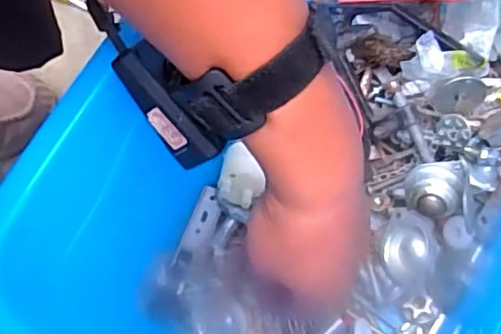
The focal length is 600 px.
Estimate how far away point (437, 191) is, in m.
0.46
